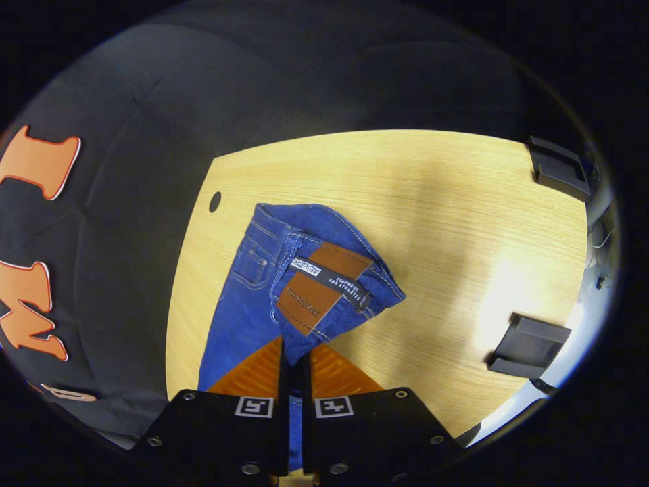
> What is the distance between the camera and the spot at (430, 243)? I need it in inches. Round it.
7 in.
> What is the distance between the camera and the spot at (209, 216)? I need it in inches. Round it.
18 in.
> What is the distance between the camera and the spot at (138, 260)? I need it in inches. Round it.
16 in.
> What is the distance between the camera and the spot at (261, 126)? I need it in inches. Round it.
22 in.
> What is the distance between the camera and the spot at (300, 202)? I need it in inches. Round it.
11 in.
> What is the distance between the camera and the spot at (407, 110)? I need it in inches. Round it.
22 in.
